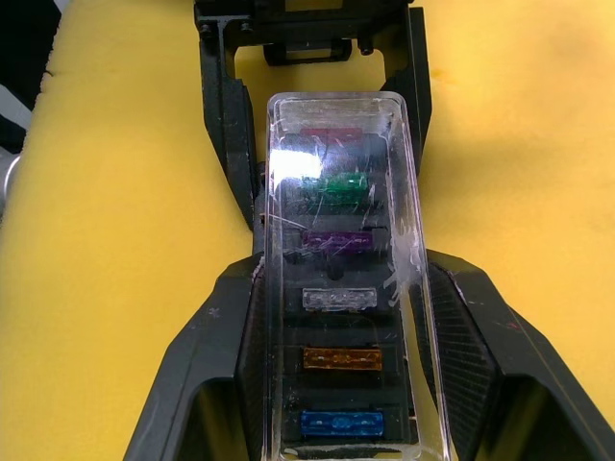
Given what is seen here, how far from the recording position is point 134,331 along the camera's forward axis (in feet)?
0.38

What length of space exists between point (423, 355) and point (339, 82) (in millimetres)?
113

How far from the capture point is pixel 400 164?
0.10m

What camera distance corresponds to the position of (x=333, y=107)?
0.329ft

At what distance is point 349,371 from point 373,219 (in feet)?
0.12

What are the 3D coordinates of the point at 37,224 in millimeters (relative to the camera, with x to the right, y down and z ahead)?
(-96, -2, 132)

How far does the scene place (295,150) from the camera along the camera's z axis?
0.10 m

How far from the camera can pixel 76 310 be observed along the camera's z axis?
0.12 meters

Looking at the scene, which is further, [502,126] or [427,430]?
[502,126]

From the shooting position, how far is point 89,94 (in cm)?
15.2

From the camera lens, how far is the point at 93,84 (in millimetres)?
154

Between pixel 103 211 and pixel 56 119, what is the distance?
5.0cm

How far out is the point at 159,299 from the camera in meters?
0.12

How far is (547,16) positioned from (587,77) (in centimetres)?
3.5

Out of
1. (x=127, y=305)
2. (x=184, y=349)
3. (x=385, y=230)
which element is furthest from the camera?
(x=127, y=305)

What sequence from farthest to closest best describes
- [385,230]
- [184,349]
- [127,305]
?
1. [127,305]
2. [385,230]
3. [184,349]

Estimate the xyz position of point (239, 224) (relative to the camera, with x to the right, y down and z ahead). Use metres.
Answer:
(-0.023, -0.002, 0.128)

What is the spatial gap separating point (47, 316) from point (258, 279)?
0.08m

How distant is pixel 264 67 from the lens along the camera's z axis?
156mm

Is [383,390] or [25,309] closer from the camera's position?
[383,390]

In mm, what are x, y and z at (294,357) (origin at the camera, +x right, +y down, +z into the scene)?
(-3, 28, 83)

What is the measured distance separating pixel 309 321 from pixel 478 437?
0.04 meters

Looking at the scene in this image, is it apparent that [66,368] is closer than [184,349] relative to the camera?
No
